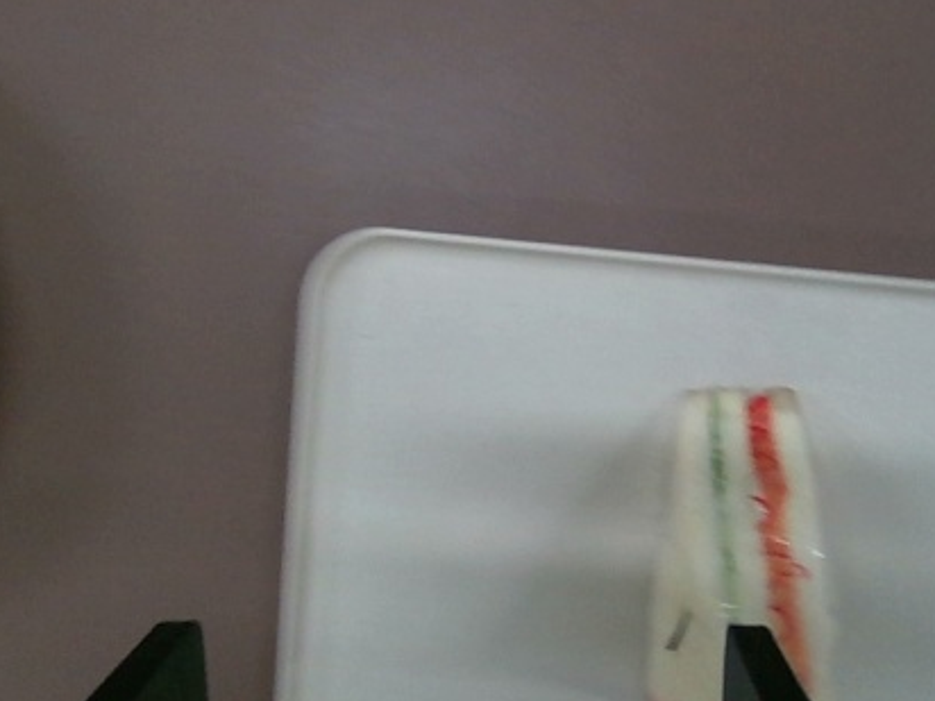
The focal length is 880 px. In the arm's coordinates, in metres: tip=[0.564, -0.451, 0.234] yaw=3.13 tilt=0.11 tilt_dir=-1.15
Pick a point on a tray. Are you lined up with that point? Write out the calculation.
Tray: pixel (461, 411)
Where the gripper would land: (530, 439)
Gap right in the picture ~ -0.030 m
Gap up in the picture ~ 0.013 m
Picture right, in the arm's axes = (cos(yaw), sin(yaw)) = (cos(3.13), sin(3.13)) = (-1.000, 0.012)
Picture up, in the arm's axes = (-sin(yaw), cos(yaw)) = (-0.012, -1.000)
Move = gap right * picture right + gap up * picture up = -0.030 * (-1.000, 0.012) + 0.013 * (-0.012, -1.000) = (0.030, -0.013) m
Goal = tip + move = (0.564, -0.451) + (0.030, -0.013) = (0.594, -0.464) m
Distance to move = sqrt(0.030**2 + (-0.013)**2) = 0.033 m
Lined up (within 0.02 m)? 0.033 >= 0.02, so no
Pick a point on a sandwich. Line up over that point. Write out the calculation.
Sandwich: pixel (750, 525)
Where the gripper would land: (530, 439)
Gap right in the picture ~ 0.091 m
Gap up in the picture ~ -0.033 m
Picture right, in the arm's axes = (cos(yaw), sin(yaw)) = (cos(3.13), sin(3.13)) = (-1.000, 0.012)
Picture up, in the arm's axes = (-sin(yaw), cos(yaw)) = (-0.012, -1.000)
Move = gap right * picture right + gap up * picture up = 0.091 * (-1.000, 0.012) + (-0.033) * (-0.012, -1.000) = (-0.091, 0.034) m
Goal = tip + move = (0.564, -0.451) + (-0.091, 0.034) = (0.473, -0.417) m
Distance to move = sqrt((-0.091)**2 + 0.034**2) = 0.097 m
Lined up before moving (within 0.02 m)? 0.097 >= 0.02, so no
